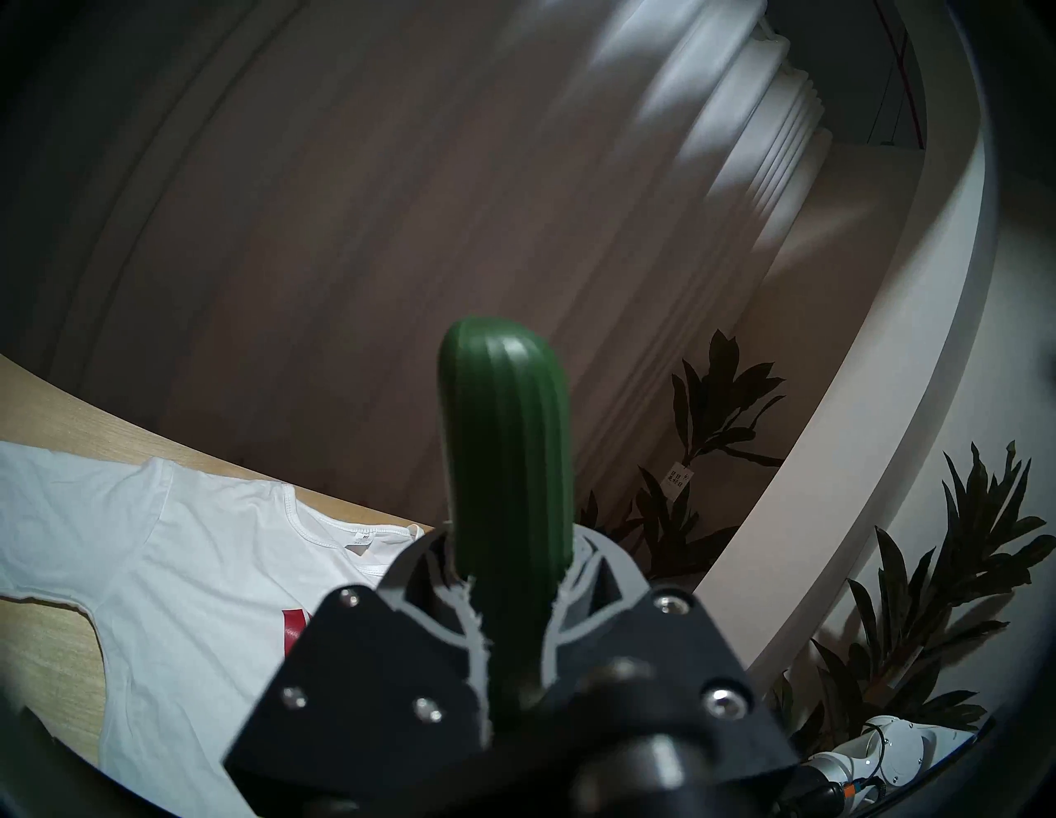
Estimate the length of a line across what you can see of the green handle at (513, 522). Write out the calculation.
Actual span ≈ 2.8 cm
Edge pixels: (451, 528), (572, 517)
Span in the image = √((572 − 451)² + (528 − 517)²) = 121 px
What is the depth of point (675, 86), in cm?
118.9
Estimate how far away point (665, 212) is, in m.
1.32
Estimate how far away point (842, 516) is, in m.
0.78
